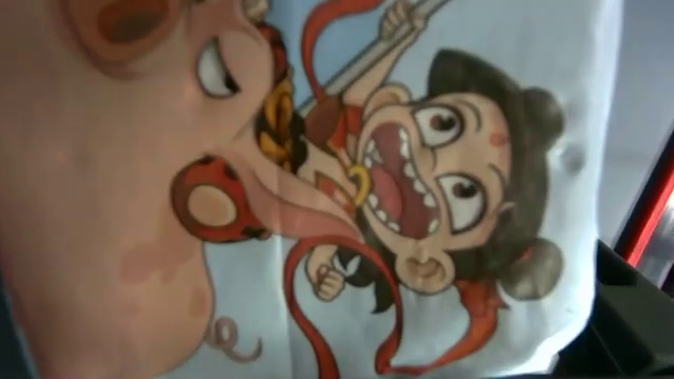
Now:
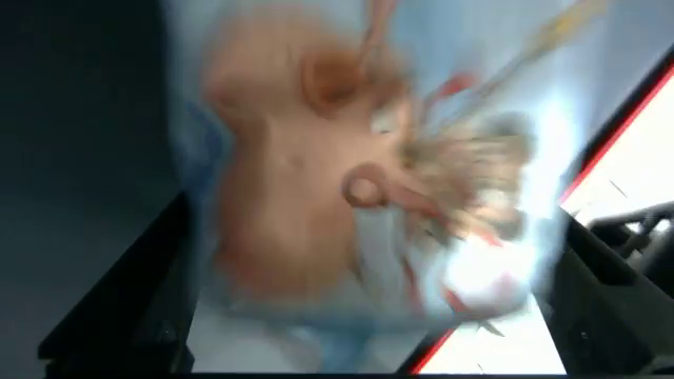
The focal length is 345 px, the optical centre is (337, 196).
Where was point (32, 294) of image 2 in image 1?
out of view
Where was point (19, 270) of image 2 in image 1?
out of view
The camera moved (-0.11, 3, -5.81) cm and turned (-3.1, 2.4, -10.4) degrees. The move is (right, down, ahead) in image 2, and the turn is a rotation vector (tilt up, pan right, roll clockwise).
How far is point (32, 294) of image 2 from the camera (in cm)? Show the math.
In image 1: out of view, so can't triangulate
Depth by eye: about 15.5 cm
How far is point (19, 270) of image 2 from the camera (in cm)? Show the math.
In image 1: out of view, so can't triangulate
Depth by eye: about 15.2 cm
